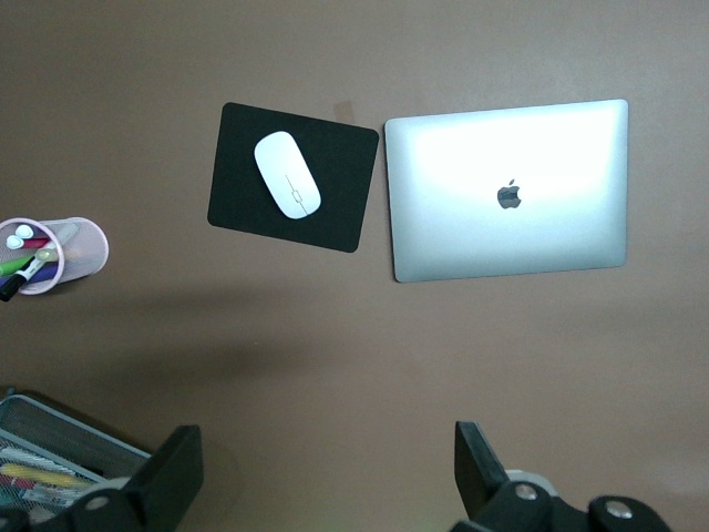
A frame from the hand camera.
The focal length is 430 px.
The spot at 677,491 is at a depth of 24.0 inches.
The distance of the spot at 634,381 from the table at 329,477 is about 17.8 inches.
The estimated depth of the table at 329,477 from the camera is 24.8 inches.
The z-distance from the camera to the spot at 315,343 is 23.5 inches.
Seen from the camera, the spot at 320,479 lies at a depth of 24.8 inches.
The depth of the spot at 659,136 is 21.1 inches.
In this photo, of the spot at 182,405 and the spot at 679,105, the one closer to the camera is the spot at 679,105.
The depth of the spot at 634,381 is 23.2 inches.
